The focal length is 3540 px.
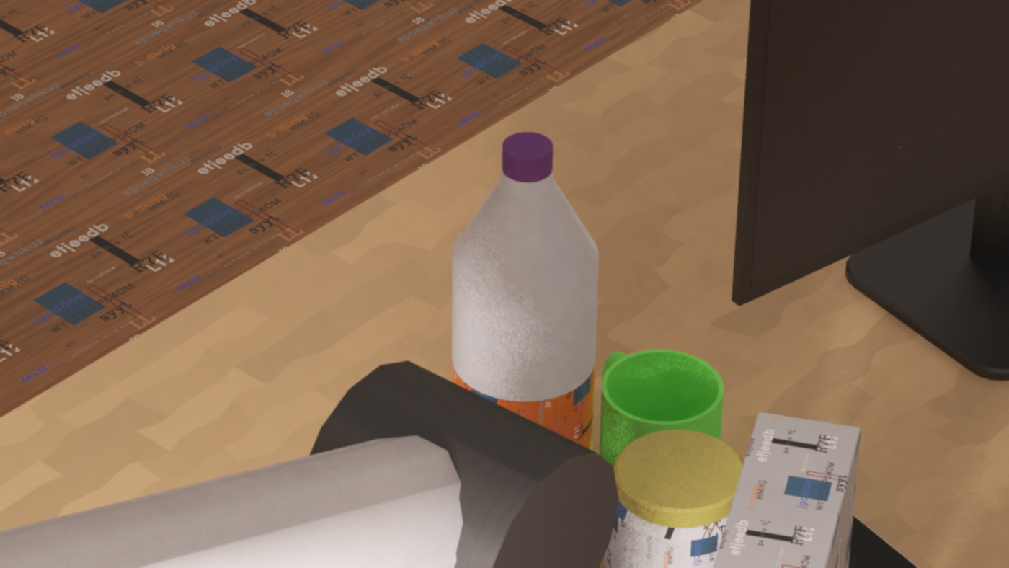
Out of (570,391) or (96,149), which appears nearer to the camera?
(570,391)

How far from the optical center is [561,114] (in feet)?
8.743

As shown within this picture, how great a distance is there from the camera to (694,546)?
212.0cm

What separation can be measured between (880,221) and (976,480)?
0.606ft

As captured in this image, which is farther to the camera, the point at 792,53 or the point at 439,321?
the point at 439,321

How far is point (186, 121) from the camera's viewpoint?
3908 millimetres

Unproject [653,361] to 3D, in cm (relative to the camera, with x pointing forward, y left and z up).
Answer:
(227.2, -9.6, -5.0)

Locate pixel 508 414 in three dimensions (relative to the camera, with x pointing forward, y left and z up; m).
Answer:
(1.693, -0.002, -0.063)

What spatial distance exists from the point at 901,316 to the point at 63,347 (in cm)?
133.2

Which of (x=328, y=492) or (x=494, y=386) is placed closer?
(x=328, y=492)

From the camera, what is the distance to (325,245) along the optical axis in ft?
8.281

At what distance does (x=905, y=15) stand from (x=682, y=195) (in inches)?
13.94

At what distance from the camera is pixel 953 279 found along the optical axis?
8.149 ft

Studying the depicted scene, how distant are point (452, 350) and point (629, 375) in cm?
16.3

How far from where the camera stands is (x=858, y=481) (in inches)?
91.24

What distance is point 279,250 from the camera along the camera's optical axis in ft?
12.183

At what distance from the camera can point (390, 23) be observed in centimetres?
407.8
